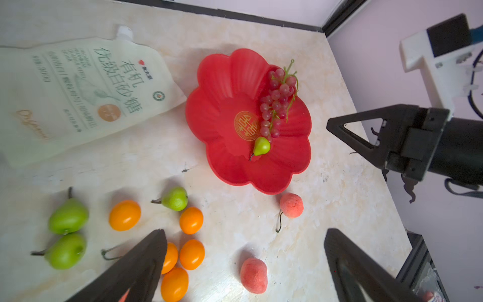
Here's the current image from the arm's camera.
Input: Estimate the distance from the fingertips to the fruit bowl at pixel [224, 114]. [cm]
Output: approx. 25.3 cm
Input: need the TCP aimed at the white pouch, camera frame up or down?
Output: up
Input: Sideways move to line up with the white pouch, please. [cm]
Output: 21.4 cm left
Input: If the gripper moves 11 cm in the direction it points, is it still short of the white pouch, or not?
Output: yep
